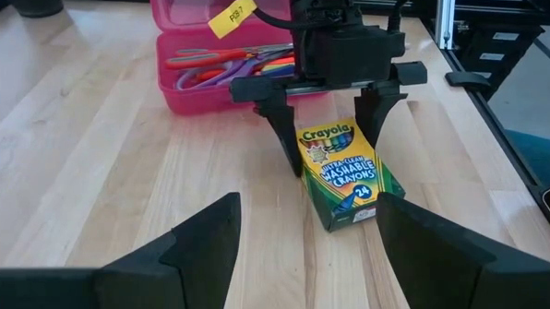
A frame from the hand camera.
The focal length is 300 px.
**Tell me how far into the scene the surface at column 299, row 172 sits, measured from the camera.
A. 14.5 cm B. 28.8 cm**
B

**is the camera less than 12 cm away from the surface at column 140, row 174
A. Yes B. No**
B

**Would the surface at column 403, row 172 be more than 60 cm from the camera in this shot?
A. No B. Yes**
A

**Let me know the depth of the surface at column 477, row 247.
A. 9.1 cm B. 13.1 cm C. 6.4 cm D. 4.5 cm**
C

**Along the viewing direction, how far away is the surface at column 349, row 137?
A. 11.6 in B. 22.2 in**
A

